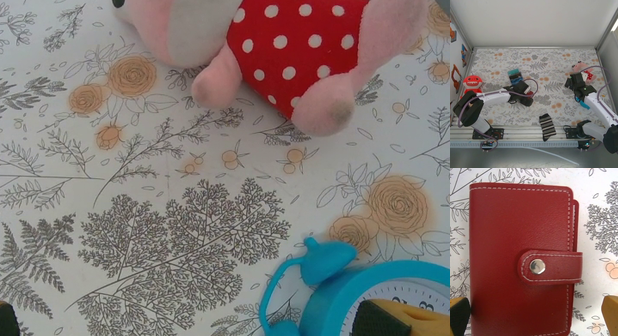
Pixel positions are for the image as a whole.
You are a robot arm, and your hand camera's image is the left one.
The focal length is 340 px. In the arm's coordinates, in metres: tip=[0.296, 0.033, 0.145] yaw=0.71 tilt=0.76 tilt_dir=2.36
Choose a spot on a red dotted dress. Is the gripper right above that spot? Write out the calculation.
Red dotted dress: at (295, 41)
Spot straight below the gripper: (201, 305)
Gap right in the image ≈ 0.063 m
Gap up in the image ≈ 0.156 m
Image right, in the arm's axes = (cos(yaw), sin(yaw)) = (cos(0.71), sin(0.71)) = (0.758, 0.652)
Image up, in the arm's axes = (-sin(yaw), cos(yaw)) = (-0.652, 0.758)
Move = gap right × image right + gap up × image up = 0.063 × (0.758, 0.652) + 0.156 × (-0.652, 0.758) = (-0.054, 0.159) m
Goal = tip + move = (0.296, 0.033) + (-0.054, 0.159) = (0.242, 0.192) m
Distance to move = √((-0.054)² + 0.159²) = 0.168 m
Lined up (within 0.02 m)? 0.168 ≥ 0.02, so no
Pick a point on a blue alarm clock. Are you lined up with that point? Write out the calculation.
Blue alarm clock: at (326, 332)
Spot straight below the gripper: (201, 305)
Gap right in the image ≈ 0.067 m
Gap up in the image ≈ -0.013 m
Image right, in the arm's axes = (cos(yaw), sin(yaw)) = (cos(0.71), sin(0.71)) = (0.758, 0.652)
Image up, in the arm's axes = (-sin(yaw), cos(yaw)) = (-0.652, 0.758)
Move = gap right × image right + gap up × image up = 0.067 × (0.758, 0.652) + (-0.013) × (-0.652, 0.758) = (0.059, 0.034) m
Goal = tip + move = (0.296, 0.033) + (0.059, 0.034) = (0.355, 0.067) m
Distance to move = √(0.059² + 0.034²) = 0.068 m
Lined up (within 0.02 m)? 0.068 ≥ 0.02, so no
